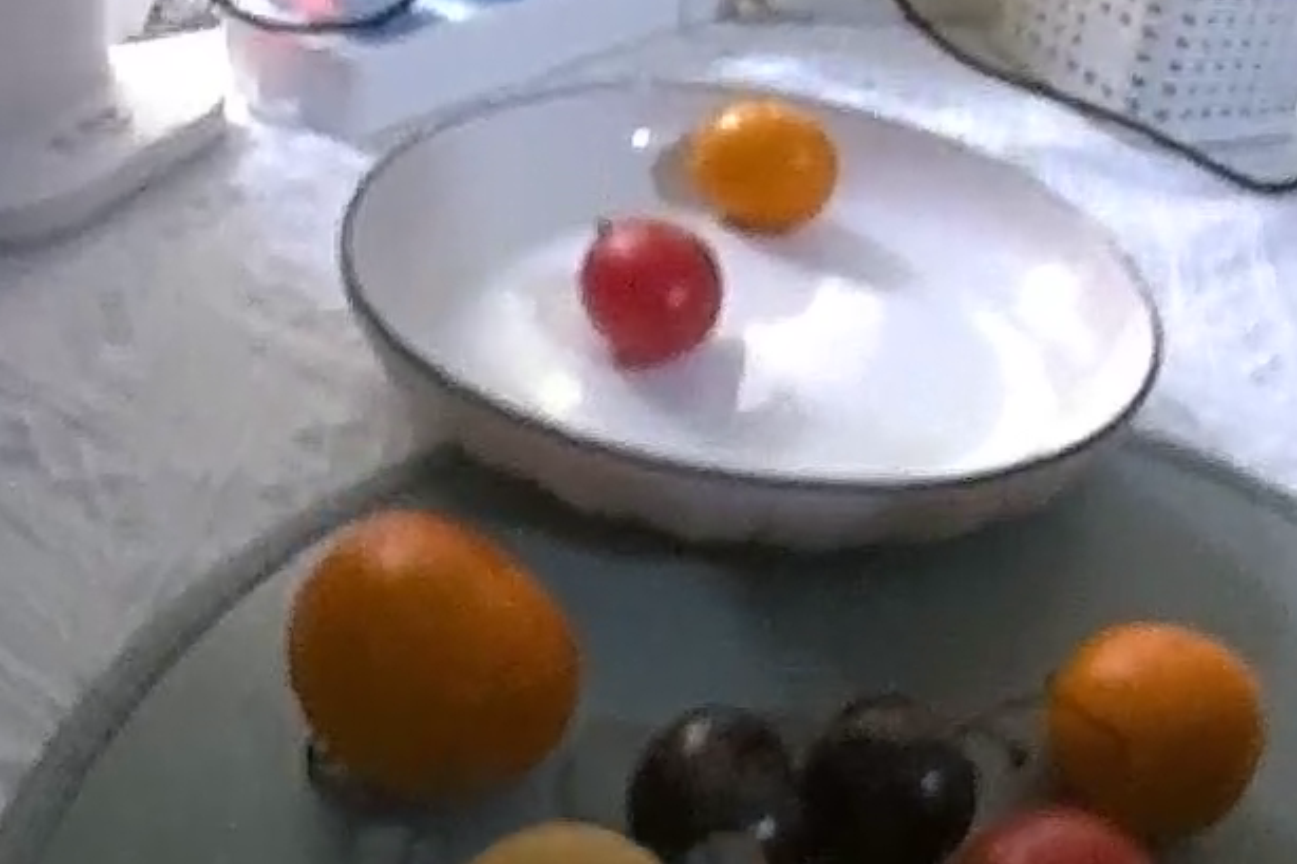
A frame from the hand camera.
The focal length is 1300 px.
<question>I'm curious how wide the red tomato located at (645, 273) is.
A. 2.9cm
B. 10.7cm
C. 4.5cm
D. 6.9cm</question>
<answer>A</answer>
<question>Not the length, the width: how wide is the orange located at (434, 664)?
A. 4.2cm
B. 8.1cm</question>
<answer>A</answer>
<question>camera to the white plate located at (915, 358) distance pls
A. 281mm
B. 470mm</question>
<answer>A</answer>
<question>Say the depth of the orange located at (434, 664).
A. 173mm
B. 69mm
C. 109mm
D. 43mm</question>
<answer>A</answer>
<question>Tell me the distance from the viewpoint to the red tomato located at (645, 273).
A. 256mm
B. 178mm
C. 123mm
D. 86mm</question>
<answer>A</answer>
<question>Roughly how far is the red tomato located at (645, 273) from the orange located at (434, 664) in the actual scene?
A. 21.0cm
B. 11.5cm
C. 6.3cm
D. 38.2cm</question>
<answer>B</answer>
